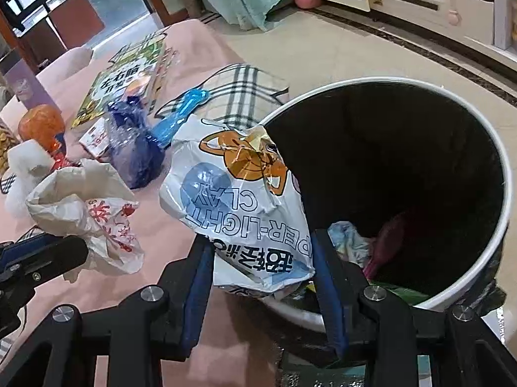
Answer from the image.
Suppose a toy car drives from the bin at column 373, row 149 straight to the photo's left side. Does it have to cross the middle of the photo?
=> Yes
Which edge of the photo, right or left, is the bin at column 373, row 149 farther from?
=> Left
